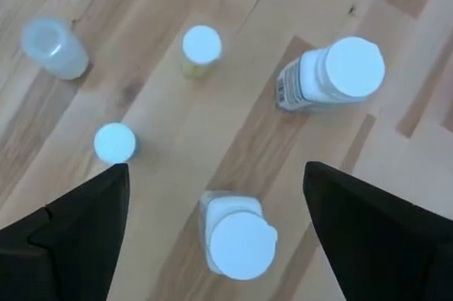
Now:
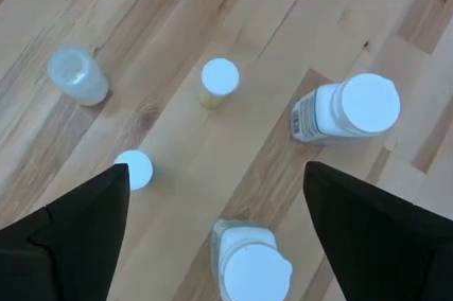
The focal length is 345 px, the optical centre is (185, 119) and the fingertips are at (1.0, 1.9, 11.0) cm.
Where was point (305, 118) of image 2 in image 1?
[289, 86]
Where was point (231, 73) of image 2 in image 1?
[214, 41]
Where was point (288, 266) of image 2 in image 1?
[273, 232]
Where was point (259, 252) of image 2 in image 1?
[245, 219]
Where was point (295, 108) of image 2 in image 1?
[280, 76]
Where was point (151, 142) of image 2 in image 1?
[134, 115]
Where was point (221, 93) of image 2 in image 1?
[204, 63]
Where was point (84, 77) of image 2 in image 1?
[62, 51]
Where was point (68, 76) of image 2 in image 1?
[45, 50]
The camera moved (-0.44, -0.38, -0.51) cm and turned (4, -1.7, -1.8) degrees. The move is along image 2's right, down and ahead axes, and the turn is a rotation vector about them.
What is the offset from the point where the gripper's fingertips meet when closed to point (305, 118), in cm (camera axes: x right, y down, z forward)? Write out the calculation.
In image 1: (289, 86)
Lens distortion: small
With the camera's turn undone = (289, 86) rotated by (-4, 1.7, 1.8) degrees = (300, 113)
Parallax in x = 300 − 305 = -5 px, too small to triangulate
Estimated depth ≈ 26.6 cm
Right of the camera = (x − centre x) × depth / focal length = (305 − 185) × 26.6 / 345 = 9.3 cm
Down from the camera = (y − centre y) × depth / focal length = (118 − 119) × 26.6 / 345 = -0.1 cm
Offset = (right, down, depth) − fingertips = (9.3, -0.1, 26.6) − (1.0, 1.9, 11.0) = (8.3, -2.0, 15.6) cm
Would the fingertips close on that exact spot? no
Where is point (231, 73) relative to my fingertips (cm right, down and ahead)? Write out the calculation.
In image 1: (214, 41)
Lens distortion: small
With the camera's turn undone = (214, 41) rotated by (-4, 1.7, 1.8) degrees = (226, 67)
Parallax in y = 67 − 73 = -6 px, too small to triangulate
Estimated depth ≈ 24.0 cm
Right of the camera = (x − centre x) × depth / focal length = (231 − 185) × 24.0 / 345 = 3.2 cm
Down from the camera = (y − centre y) × depth / focal length = (73 − 119) × 24.0 / 345 = -3.2 cm
Offset = (right, down, depth) − fingertips = (3.2, -3.2, 24.0) − (1.0, 1.9, 11.0) = (2.2, -5.1, 13.0) cm
Would the fingertips close on that exact spot? no
